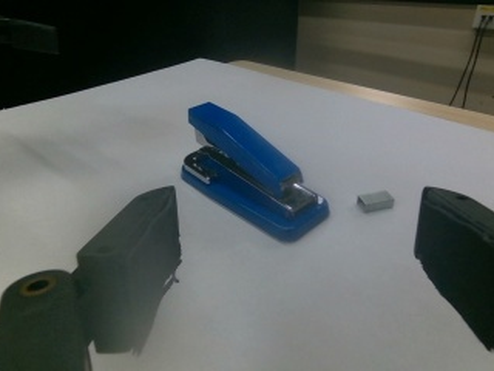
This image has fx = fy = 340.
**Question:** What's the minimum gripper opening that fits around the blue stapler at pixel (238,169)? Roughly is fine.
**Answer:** approximately 6 centimeters

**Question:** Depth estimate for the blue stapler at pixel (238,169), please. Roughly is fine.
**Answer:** approximately 26 centimeters

